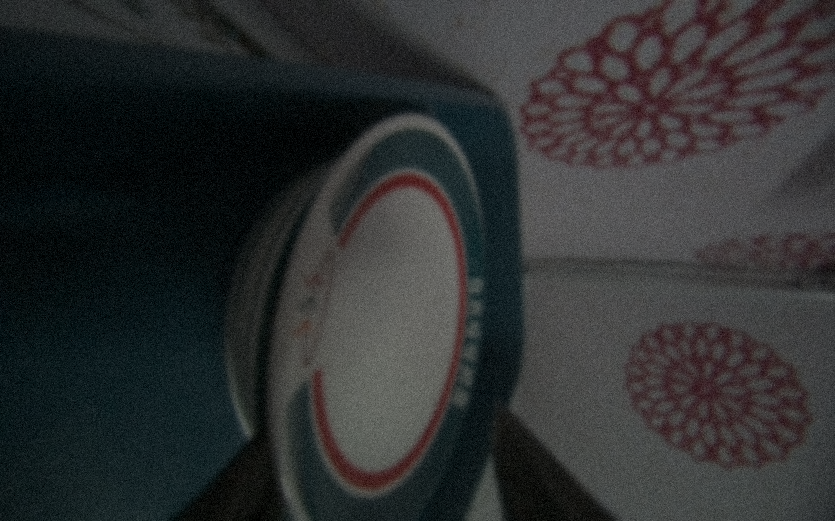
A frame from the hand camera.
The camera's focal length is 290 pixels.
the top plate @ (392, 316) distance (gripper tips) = 61 millimeters
